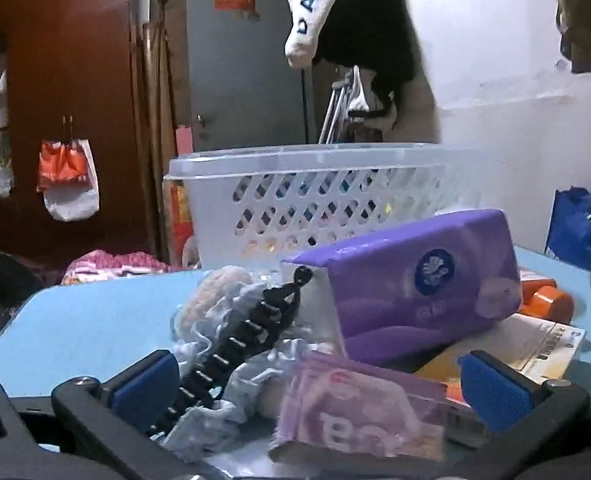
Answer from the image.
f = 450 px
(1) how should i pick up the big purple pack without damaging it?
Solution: grip it gently by its sides so the soft wrapper doesn't get crushed or torn.
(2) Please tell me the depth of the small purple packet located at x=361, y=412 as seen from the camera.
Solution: 0.167 metres
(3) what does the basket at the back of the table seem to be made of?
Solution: clear plastic
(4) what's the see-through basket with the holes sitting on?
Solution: a light blue tabletop
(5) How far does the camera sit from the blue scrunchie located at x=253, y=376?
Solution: 0.206 metres
